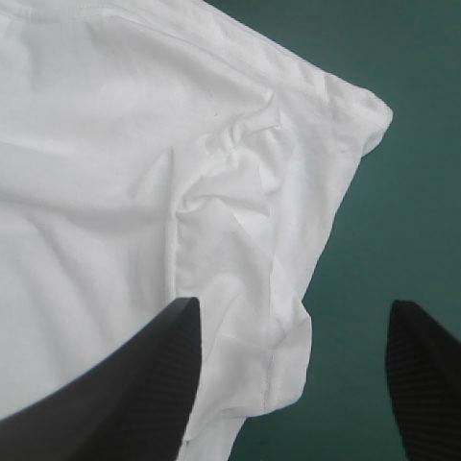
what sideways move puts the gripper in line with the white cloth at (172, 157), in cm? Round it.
7 cm to the left
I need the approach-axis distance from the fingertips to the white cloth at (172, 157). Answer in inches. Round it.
7 in
